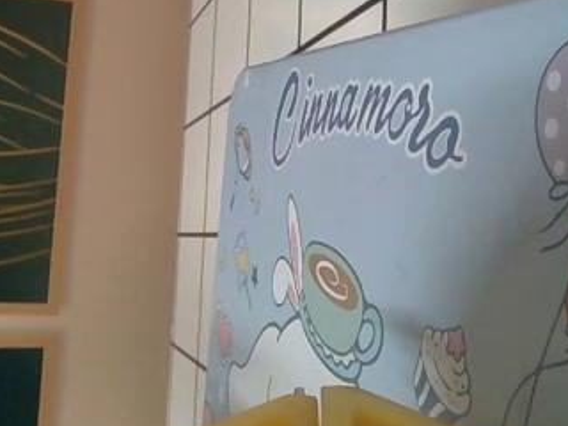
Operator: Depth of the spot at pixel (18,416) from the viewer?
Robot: about 27.1 inches
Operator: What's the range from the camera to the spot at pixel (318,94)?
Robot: about 5.3 inches
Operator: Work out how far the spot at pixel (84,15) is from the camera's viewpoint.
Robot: about 28.3 inches
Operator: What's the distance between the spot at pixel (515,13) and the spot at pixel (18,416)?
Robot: about 27.7 inches
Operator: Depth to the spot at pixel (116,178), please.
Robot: about 28.5 inches
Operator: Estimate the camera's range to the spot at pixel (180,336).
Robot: about 24.5 inches
